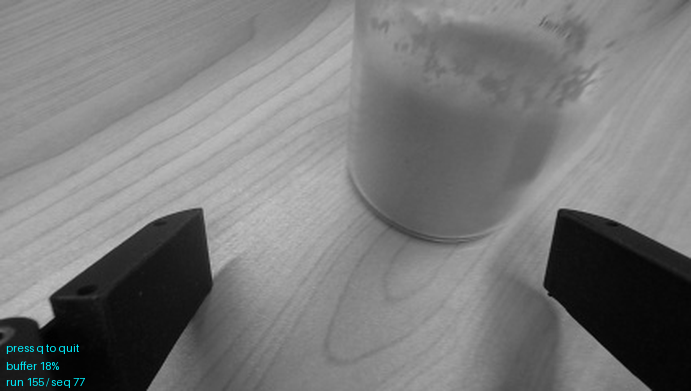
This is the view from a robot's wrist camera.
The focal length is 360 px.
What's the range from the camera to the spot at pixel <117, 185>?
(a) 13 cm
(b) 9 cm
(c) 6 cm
a
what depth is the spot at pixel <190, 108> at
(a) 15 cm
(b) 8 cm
a
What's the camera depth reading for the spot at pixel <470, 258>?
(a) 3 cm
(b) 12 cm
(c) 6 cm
b
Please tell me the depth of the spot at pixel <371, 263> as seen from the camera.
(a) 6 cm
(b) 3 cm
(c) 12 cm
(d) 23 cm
c
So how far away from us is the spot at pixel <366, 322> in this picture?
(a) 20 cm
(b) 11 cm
b
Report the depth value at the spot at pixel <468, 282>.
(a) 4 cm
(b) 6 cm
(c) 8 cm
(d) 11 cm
d
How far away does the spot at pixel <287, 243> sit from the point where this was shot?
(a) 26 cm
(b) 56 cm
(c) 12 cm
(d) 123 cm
c
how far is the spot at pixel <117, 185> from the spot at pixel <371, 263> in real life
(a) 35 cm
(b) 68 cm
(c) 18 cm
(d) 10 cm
d
